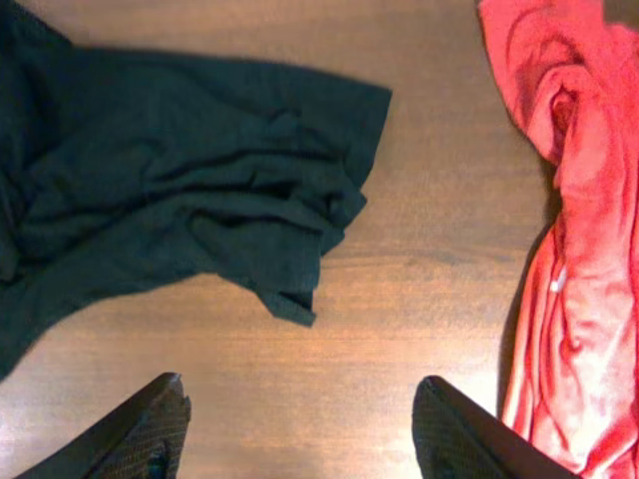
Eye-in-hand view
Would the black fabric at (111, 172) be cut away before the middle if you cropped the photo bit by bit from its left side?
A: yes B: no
A
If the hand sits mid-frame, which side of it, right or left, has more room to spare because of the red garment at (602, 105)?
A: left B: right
A
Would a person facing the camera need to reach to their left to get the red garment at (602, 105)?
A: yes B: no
A
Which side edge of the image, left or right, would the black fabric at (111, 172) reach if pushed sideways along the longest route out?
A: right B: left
A
